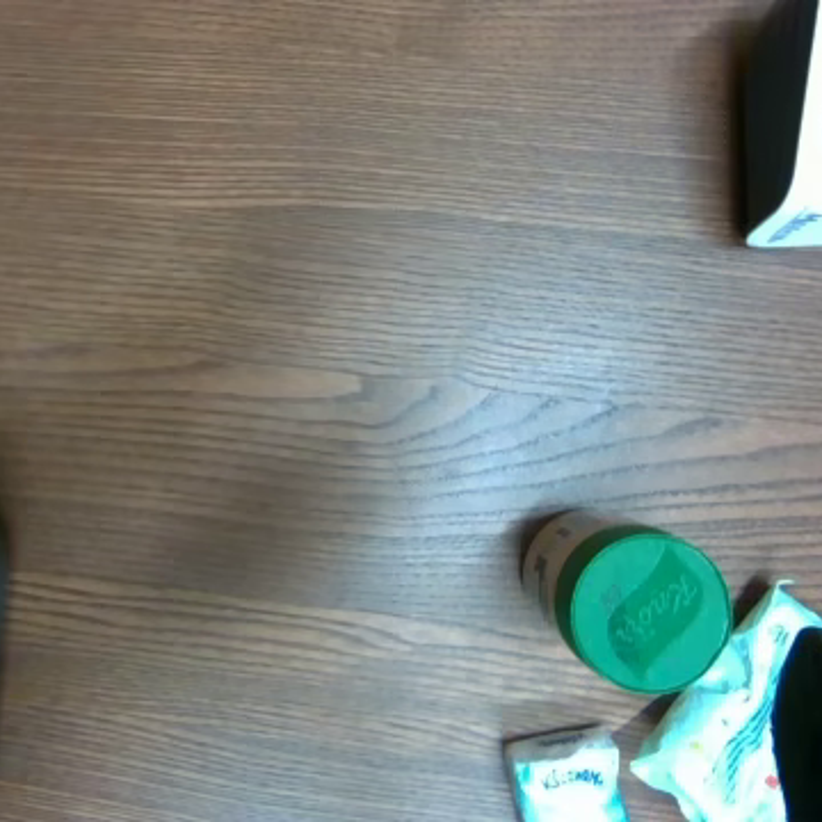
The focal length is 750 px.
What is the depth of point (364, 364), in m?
0.388
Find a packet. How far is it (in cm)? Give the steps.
Position in the image: (565, 761)
Endpoints: (514, 786), (618, 772)
Size in pixels = √((618 - 514)² + (786 - 772)²) = 105 px
True size ≈ 5.0 cm
Depth = focal length · true size / size in pixels = 750 · 5.0 / 105 = 35.7 cm
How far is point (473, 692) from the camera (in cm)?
38.3
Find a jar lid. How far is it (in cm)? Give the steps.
Position in the image: (647, 617)
Endpoints: (587, 560), (710, 663)
Size in pixels = √((710 - 587)² + (663 - 560)²) = 160 px
True size ≈ 6.4 cm
Depth = focal length · true size / size in pixels = 750 · 6.4 / 160 = 30.0 cm
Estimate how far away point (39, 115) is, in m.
0.397
